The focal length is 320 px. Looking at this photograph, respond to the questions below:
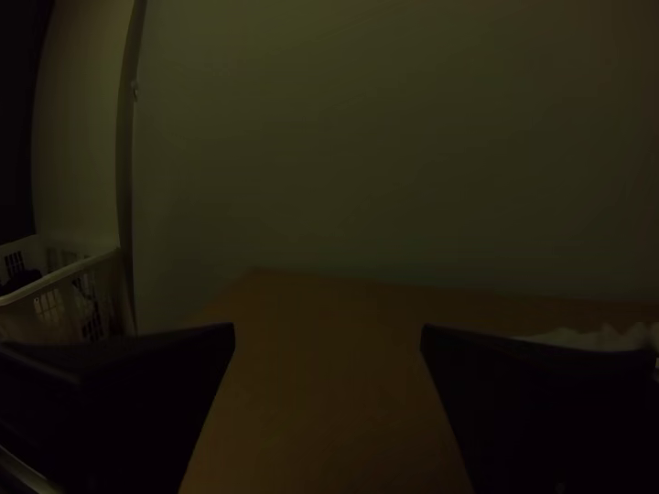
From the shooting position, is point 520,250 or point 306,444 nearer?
point 306,444

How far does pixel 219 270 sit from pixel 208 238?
0.240ft

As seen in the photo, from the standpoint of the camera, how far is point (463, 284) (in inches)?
22.41

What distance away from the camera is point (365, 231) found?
0.576 meters

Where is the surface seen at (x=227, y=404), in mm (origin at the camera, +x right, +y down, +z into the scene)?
(-91, 140, 246)

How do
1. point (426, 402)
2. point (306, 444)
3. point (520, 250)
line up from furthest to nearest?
point (520, 250) > point (426, 402) > point (306, 444)

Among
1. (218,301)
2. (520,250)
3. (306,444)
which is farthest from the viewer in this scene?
(520,250)

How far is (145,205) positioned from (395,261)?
22.60 inches

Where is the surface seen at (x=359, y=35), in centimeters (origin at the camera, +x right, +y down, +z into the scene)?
(5.4, -38.4, 47.8)

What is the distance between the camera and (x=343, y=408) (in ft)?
0.838

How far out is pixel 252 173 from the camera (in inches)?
23.07

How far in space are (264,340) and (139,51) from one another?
0.740 metres

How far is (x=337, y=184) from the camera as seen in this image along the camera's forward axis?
0.562 metres

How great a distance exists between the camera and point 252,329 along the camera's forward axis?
0.376m

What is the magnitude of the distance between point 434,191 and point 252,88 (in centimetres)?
39.3

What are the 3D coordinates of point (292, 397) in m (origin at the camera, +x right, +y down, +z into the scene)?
(-0.034, 0.138, 0.266)

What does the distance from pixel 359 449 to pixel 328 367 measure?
0.373 ft

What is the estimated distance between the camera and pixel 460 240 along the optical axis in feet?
1.797

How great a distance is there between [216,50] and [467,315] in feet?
2.227

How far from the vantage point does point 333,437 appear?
0.221m

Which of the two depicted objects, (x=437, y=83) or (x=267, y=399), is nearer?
(x=267, y=399)

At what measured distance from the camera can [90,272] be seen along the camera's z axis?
2.006 ft
